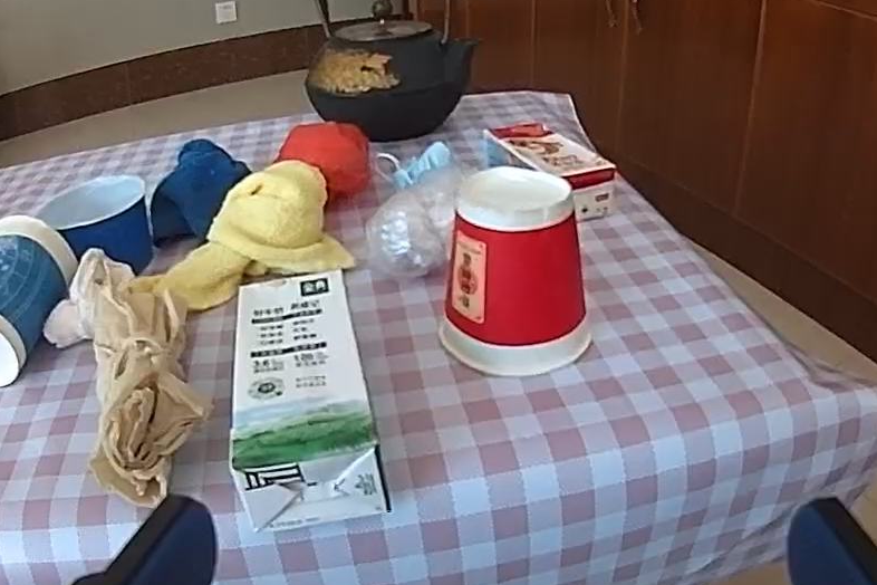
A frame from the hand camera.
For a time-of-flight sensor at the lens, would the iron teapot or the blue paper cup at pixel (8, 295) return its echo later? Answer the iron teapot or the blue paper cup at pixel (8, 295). the iron teapot
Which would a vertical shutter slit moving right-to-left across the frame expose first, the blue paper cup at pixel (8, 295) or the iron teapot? the iron teapot
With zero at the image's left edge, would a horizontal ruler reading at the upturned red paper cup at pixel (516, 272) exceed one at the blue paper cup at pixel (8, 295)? yes
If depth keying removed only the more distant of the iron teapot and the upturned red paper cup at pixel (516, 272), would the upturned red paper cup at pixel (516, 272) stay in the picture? yes
